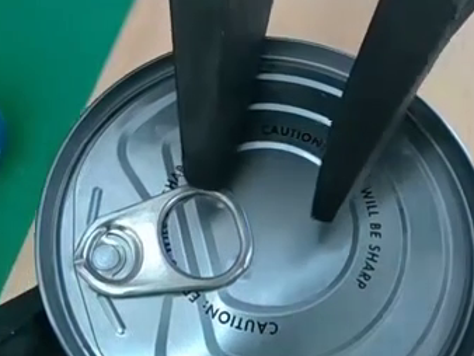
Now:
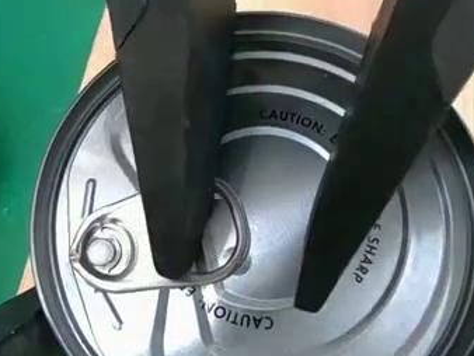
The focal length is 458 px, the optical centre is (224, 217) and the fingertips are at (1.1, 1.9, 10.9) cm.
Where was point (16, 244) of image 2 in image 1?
[20, 222]
